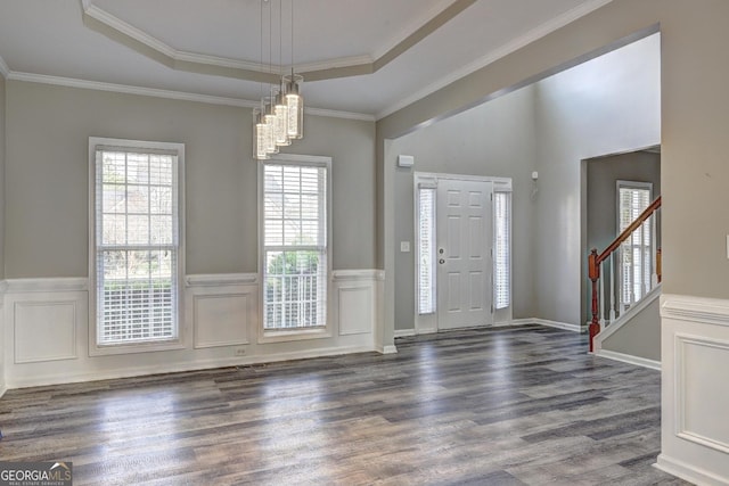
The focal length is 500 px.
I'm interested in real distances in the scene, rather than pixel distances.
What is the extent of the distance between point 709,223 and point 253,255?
12.8 feet

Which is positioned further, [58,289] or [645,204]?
[645,204]

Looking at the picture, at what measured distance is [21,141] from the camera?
428 centimetres

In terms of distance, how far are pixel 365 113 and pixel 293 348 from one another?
8.92ft

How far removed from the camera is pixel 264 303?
5203 mm

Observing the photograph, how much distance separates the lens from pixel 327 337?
5516 millimetres

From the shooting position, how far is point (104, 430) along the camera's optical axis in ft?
10.9

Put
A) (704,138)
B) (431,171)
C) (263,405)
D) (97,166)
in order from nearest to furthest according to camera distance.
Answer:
1. (704,138)
2. (263,405)
3. (97,166)
4. (431,171)

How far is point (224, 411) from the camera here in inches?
145

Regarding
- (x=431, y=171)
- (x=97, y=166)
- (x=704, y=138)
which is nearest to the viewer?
(x=704, y=138)

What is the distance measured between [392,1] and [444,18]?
368 millimetres

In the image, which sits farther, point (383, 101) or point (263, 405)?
point (383, 101)

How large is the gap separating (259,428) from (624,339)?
3.91m

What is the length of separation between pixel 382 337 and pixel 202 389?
213 centimetres

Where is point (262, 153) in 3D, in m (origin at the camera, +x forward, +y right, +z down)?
(3.22, -0.65, -0.58)

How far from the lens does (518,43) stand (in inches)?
140

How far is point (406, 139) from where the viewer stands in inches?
259

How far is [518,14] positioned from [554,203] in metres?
4.55

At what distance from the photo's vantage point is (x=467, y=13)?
319 centimetres

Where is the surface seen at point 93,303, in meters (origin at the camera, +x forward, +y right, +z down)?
(4.52, -2.44, 0.54)

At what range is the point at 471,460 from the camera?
2.85 metres

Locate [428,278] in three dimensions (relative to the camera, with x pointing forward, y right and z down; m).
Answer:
(6.81, 0.87, 0.48)

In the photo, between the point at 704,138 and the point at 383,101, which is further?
the point at 383,101
